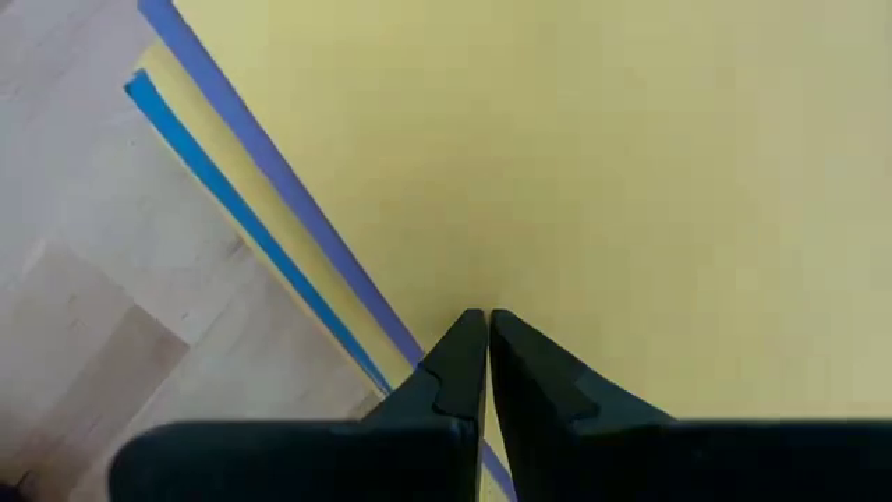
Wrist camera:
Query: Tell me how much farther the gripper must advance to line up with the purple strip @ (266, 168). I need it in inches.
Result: 0.9
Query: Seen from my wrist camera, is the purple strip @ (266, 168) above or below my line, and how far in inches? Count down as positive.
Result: -1.4
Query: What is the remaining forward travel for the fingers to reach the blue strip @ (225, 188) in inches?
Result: 0.8
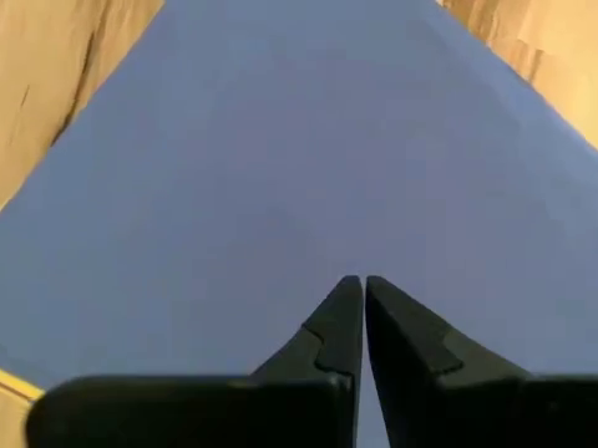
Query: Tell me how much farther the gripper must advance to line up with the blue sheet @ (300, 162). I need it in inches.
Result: 3.7
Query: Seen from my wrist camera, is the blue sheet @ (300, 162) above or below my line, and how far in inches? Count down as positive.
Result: -0.7
